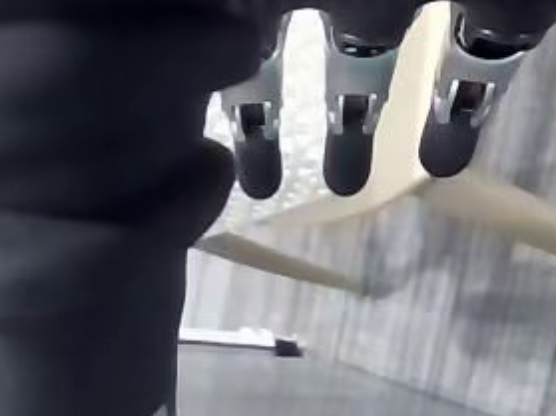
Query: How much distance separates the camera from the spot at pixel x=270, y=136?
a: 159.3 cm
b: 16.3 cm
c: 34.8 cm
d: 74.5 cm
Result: b
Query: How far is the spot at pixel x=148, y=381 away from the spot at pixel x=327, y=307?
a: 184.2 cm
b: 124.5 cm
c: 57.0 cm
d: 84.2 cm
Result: d
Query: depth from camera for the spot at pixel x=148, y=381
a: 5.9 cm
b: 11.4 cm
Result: a
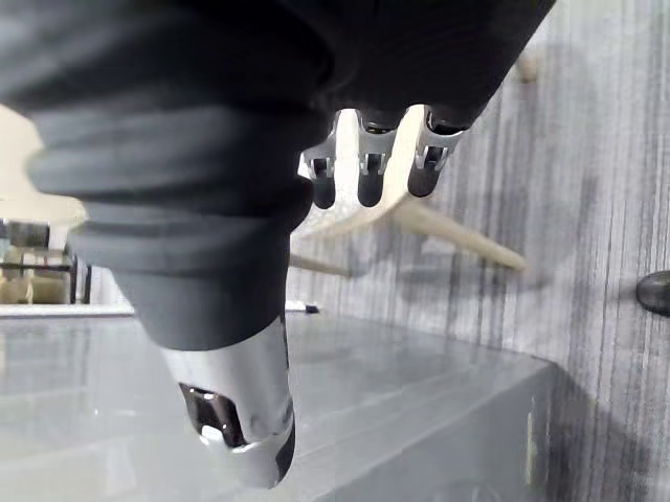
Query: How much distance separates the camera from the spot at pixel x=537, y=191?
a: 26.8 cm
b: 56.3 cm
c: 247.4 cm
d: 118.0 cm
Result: b
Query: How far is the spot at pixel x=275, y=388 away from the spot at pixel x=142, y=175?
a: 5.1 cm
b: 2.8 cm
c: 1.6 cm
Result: a
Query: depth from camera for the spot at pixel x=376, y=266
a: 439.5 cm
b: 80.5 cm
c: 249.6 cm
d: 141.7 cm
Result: b
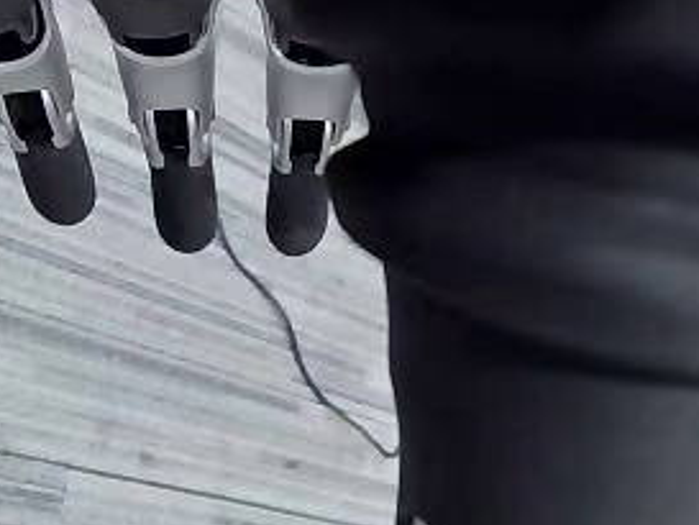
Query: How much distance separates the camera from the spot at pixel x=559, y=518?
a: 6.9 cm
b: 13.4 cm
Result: a
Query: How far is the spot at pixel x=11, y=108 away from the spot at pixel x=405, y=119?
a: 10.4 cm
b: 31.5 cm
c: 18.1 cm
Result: a
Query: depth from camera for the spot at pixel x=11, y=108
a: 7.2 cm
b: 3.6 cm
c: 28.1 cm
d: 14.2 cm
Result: d
